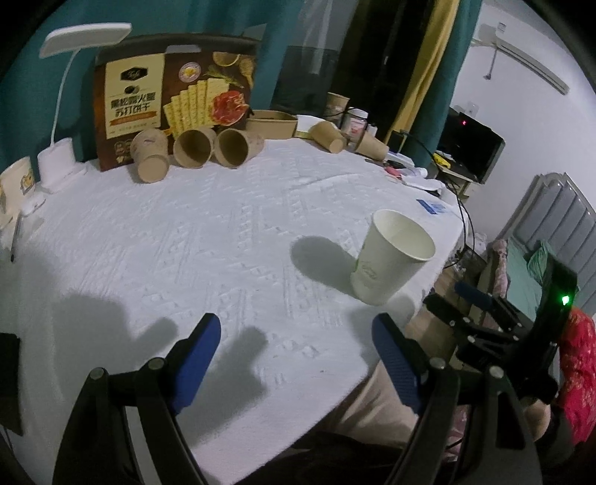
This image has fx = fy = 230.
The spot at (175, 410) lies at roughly six centimetres from the camera.
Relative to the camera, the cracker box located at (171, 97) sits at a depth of thirty centimetres.
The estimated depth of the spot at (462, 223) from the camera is forty-seven centimetres.
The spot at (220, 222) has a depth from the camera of twenty-seven centimetres.
